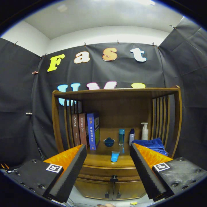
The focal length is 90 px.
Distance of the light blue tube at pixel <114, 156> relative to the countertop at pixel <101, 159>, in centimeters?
Somewhere around 7.4 cm.
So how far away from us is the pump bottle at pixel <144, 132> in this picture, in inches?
The pump bottle at pixel <144, 132> sits about 21.8 in away.
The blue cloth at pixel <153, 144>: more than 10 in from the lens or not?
Yep.
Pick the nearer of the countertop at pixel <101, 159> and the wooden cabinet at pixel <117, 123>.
The countertop, by the look of it.
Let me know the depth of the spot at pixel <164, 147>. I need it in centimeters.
It's roughly 36.4 cm from the lens.
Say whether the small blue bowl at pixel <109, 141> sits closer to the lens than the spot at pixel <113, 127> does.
Yep.
